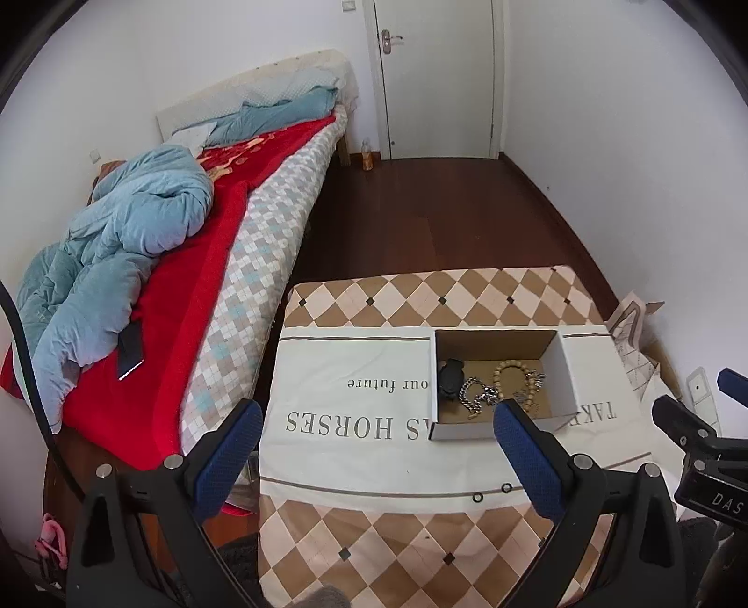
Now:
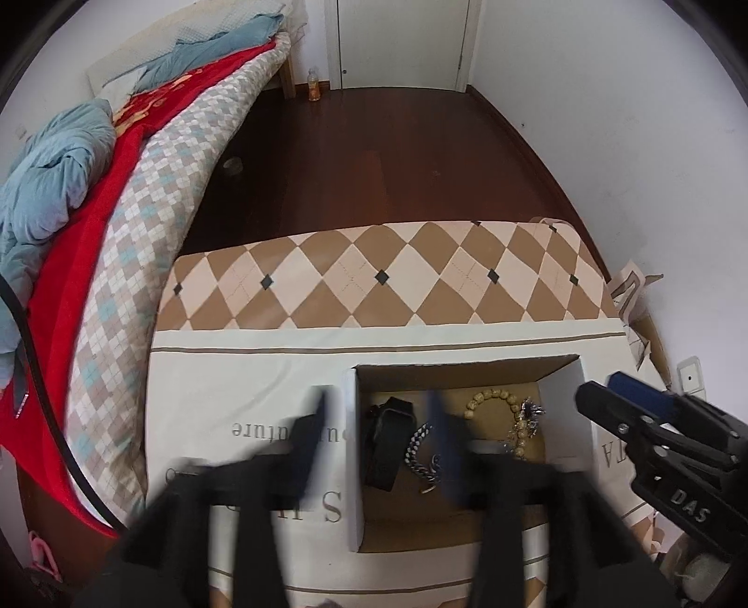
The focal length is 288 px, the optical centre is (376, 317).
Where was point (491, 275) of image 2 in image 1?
[509, 299]
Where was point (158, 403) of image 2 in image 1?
[287, 371]
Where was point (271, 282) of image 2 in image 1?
[373, 301]
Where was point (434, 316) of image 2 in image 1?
[474, 322]
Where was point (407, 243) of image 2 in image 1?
[456, 282]
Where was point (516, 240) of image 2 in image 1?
[526, 278]
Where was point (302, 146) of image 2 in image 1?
[361, 212]
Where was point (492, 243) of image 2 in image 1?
[510, 281]
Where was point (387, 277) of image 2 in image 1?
[445, 300]
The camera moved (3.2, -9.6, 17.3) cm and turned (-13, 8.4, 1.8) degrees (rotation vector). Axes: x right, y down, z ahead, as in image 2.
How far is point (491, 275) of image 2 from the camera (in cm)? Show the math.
Match in image 1: (509, 299)
Lens distortion: too large to triangulate
Depth by eye ≈ 28.9 cm
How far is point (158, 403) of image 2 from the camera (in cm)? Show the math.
Match in image 1: (287, 371)
Lens distortion: too large to triangulate
Depth by eye ≈ 22.2 cm
